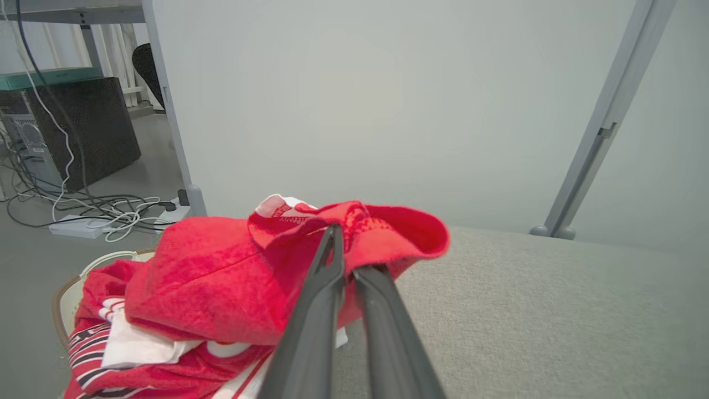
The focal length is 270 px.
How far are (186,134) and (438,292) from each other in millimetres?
746

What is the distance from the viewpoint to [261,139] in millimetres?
686

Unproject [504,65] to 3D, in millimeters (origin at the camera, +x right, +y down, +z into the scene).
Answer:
(298, -296, 533)

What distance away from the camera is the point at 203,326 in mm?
162

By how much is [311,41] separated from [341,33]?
67 mm

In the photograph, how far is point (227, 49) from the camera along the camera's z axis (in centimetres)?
59.3

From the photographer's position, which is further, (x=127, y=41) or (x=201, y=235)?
(x=127, y=41)

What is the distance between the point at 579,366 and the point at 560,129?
537 mm

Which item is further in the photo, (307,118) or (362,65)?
(307,118)

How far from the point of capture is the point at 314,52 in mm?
573

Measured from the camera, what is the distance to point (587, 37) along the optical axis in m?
0.486

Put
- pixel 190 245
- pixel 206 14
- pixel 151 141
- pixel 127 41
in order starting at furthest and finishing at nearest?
1. pixel 127 41
2. pixel 151 141
3. pixel 206 14
4. pixel 190 245

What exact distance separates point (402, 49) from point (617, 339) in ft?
1.851

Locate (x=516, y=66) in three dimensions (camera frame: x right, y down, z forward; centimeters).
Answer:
(32.2, -29.3, 53.0)

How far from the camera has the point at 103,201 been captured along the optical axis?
1164 mm

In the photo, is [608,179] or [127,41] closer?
[608,179]

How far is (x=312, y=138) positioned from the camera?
0.666m

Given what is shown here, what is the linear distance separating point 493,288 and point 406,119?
1.432ft

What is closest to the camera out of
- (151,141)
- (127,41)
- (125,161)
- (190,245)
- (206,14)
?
(190,245)

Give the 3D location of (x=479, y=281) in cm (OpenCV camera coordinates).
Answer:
(13.9, 7.6, 30.1)

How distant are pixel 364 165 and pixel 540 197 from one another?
0.432m

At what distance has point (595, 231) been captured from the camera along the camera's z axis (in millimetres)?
674

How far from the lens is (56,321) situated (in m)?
0.481
